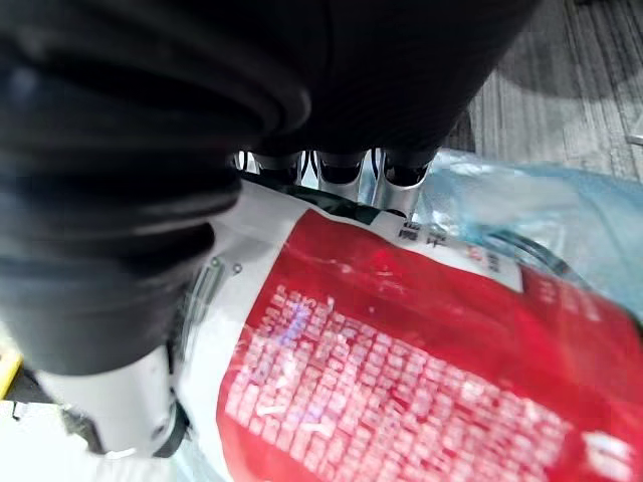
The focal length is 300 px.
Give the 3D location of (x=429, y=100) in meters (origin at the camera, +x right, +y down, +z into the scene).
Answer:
(0.024, -0.031, 0.061)

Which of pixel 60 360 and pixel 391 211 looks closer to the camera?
pixel 60 360

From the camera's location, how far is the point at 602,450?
54 mm

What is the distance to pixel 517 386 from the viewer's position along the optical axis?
60 millimetres

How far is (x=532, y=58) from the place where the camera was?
1.613ft

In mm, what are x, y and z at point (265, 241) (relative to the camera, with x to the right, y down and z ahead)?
(-12, -3, 78)

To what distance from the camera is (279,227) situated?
3.13 inches

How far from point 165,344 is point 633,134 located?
0.541m

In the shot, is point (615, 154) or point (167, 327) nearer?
point (167, 327)

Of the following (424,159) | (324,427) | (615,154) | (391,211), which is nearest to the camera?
(324,427)

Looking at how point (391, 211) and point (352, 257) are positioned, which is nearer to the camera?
point (352, 257)

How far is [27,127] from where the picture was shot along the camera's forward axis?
0.039m

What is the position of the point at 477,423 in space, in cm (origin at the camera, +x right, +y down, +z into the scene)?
(3.3, 3.4, 6.1)

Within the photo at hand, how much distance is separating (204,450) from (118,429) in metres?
0.021

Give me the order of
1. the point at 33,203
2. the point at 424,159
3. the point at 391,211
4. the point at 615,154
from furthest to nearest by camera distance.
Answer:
the point at 615,154
the point at 391,211
the point at 424,159
the point at 33,203

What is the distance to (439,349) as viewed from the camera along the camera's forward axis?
6.5 centimetres

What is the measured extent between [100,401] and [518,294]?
0.099 m

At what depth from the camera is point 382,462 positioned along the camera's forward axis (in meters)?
0.062

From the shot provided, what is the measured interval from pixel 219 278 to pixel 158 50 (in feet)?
0.161

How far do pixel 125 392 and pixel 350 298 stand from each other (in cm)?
5.4

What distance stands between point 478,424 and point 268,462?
0.045 m

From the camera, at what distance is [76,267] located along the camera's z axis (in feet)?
0.162

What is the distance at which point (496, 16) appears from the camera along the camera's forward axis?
46 mm
